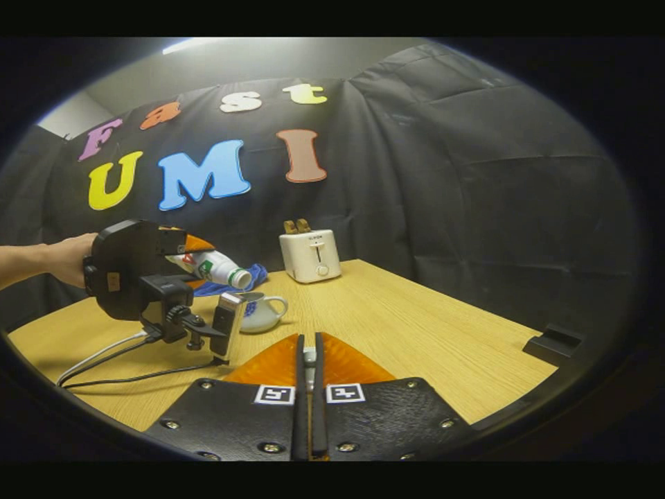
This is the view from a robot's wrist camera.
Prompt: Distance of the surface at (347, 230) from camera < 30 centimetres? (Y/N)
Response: N.

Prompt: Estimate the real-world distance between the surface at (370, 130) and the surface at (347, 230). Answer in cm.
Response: Around 51.4 centimetres.

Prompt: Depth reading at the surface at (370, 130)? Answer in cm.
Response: Around 72.9 centimetres.

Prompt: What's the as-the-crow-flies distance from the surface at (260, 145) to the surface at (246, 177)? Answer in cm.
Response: Around 16.5 centimetres.

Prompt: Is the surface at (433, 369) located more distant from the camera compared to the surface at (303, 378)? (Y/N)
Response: Y.

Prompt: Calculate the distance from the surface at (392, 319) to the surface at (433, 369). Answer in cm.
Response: Around 14.5 centimetres.

